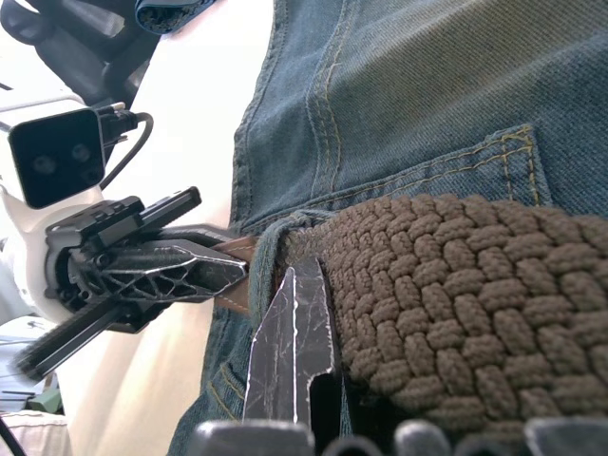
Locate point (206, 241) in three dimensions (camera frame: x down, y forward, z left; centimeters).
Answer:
(0.6, 15.3, 4.0)

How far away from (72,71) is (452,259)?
1185mm

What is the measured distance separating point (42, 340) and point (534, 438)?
167 millimetres

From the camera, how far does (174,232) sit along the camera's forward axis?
0.17 metres

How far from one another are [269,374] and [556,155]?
91 millimetres

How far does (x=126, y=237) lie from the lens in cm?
17.0

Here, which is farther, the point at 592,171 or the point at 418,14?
the point at 418,14

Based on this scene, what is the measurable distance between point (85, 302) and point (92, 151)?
0.231 ft

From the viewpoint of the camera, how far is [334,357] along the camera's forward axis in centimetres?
6.3

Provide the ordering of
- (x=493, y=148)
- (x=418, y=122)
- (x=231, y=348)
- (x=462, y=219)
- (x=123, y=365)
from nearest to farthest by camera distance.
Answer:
(x=462, y=219) < (x=493, y=148) < (x=418, y=122) < (x=231, y=348) < (x=123, y=365)

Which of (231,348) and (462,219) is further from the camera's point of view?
(231,348)

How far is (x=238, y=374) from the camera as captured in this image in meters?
0.15

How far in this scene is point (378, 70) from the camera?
0.522ft

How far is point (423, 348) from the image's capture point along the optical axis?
0.198 feet

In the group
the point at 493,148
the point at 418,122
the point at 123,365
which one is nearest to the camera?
the point at 493,148

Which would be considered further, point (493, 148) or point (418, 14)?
point (418, 14)

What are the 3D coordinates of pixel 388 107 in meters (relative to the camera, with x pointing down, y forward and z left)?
(-0.049, 0.151, -0.034)

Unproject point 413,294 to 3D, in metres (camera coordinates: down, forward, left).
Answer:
(0.012, 0.065, -0.019)

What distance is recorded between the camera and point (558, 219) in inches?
2.57

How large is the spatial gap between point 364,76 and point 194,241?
103 mm

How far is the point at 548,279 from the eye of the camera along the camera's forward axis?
2.37 inches

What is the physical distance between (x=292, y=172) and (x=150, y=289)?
0.282 ft

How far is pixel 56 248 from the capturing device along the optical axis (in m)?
0.17
